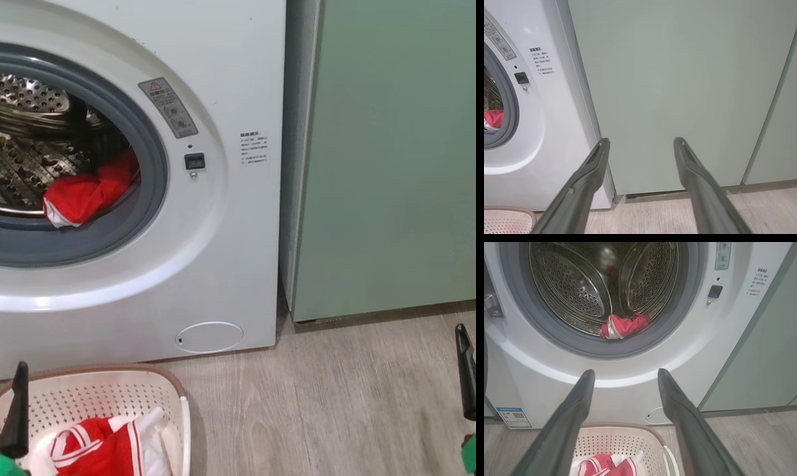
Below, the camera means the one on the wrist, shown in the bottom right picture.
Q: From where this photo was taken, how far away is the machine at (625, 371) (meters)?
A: 0.420
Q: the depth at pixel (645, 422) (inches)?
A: 22.3
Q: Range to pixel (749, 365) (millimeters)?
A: 475
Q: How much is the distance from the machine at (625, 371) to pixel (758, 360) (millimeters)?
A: 381
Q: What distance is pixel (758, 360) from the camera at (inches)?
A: 18.5
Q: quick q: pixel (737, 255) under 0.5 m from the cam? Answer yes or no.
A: yes
